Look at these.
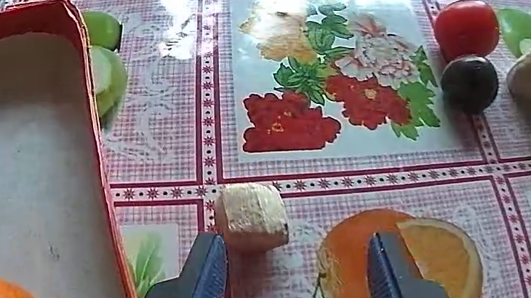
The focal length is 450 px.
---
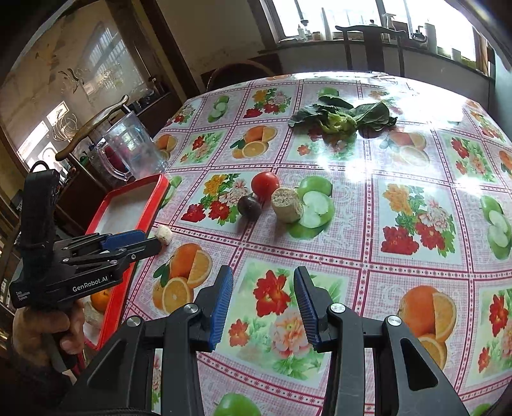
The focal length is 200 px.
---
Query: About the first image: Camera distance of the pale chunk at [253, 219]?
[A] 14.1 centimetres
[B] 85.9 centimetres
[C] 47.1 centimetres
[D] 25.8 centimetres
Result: [A] 14.1 centimetres
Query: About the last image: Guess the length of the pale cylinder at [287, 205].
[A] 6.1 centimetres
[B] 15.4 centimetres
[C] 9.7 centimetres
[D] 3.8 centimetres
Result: [D] 3.8 centimetres
